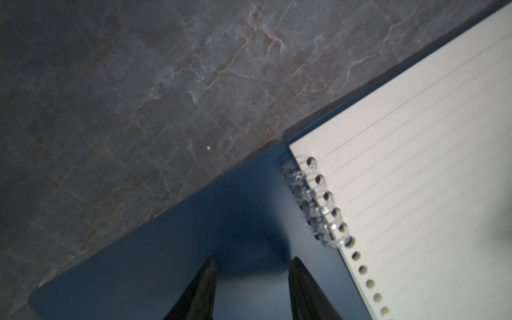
(1) Compute the lateral displacement of the lined page at 413,155 from the center of the fingertips.
Solution: 9 centimetres to the right
(2) Please estimate how far the lined page at 413,155 lies ahead of the gripper tips along its pointing axis.
Solution: 3 centimetres
